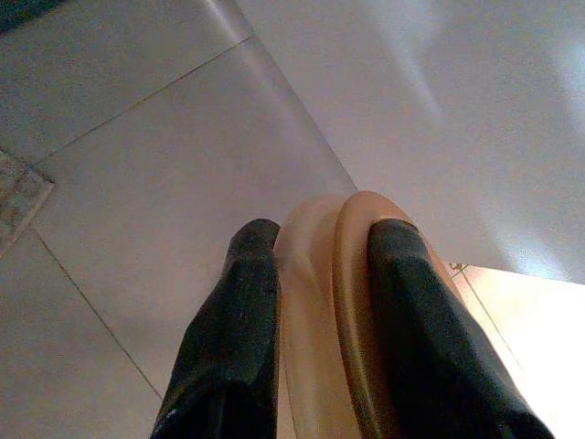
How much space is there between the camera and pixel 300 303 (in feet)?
0.25

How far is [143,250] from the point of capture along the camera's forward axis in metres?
0.67

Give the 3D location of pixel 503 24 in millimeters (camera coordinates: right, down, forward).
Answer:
(144, -135, 255)

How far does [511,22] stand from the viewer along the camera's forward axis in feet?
0.82

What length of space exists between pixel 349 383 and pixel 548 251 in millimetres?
399

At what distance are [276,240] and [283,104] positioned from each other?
680 millimetres

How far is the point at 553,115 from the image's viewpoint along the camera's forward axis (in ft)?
0.88

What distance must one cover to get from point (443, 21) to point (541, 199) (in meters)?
0.18

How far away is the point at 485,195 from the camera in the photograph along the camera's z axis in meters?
0.41

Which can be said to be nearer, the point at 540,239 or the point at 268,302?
the point at 268,302

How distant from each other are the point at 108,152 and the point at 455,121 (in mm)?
577

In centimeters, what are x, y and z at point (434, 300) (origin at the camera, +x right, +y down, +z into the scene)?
(2.3, 1.3, 6.1)

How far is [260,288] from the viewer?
0.07m

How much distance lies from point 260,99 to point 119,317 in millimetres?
477

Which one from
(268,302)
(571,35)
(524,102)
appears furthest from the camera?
(524,102)

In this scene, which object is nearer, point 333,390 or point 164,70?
point 333,390

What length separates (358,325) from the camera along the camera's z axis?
0.07 m

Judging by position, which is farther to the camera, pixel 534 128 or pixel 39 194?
pixel 39 194

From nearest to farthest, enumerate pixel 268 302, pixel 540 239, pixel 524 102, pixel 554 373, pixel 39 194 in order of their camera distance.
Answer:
1. pixel 268 302
2. pixel 524 102
3. pixel 540 239
4. pixel 39 194
5. pixel 554 373

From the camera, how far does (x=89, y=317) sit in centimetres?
64.6

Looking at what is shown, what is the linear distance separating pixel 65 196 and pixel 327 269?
702 millimetres

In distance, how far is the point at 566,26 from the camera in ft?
0.72

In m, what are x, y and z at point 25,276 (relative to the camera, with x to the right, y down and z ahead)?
(-0.459, 0.097, 0.630)
